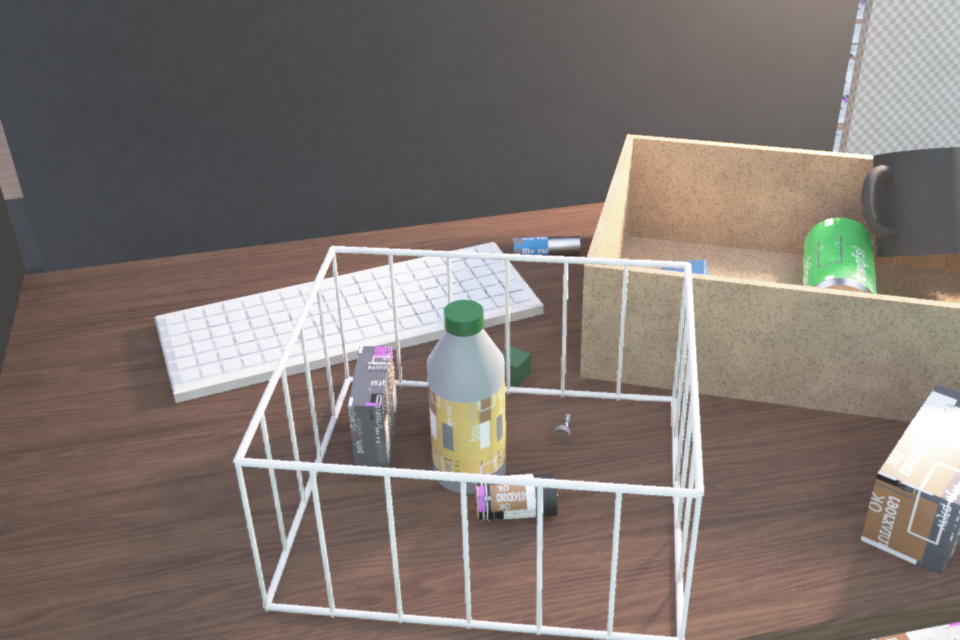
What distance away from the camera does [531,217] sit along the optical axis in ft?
4.085

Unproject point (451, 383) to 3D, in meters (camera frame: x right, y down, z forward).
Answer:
(-0.021, 0.047, 0.822)

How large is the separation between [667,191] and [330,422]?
44.6 cm

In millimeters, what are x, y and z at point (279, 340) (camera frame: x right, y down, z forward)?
(-188, 19, 1036)

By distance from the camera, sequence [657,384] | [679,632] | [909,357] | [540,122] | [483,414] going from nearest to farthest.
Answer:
[679,632] < [483,414] < [909,357] < [657,384] < [540,122]

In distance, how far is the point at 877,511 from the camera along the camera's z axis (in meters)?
0.809

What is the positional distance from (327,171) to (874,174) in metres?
0.654

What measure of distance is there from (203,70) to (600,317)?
0.589 metres

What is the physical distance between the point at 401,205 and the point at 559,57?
27.1cm

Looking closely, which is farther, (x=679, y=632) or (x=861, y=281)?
(x=861, y=281)

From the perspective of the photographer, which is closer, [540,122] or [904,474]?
[904,474]

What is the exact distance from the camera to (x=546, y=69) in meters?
1.348

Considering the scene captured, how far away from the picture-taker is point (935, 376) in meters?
0.911

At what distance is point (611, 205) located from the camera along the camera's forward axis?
1.020 meters

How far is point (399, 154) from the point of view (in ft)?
4.496

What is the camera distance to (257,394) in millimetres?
994

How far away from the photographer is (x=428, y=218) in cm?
143.0
